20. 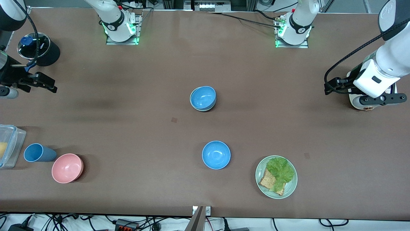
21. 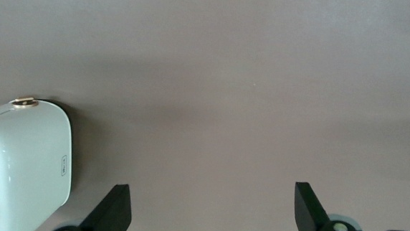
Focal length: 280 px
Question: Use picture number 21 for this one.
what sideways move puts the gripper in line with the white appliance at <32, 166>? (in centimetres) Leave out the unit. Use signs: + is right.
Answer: -32.5

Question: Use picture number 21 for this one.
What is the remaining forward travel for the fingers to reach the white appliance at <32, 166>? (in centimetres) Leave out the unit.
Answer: 29.0

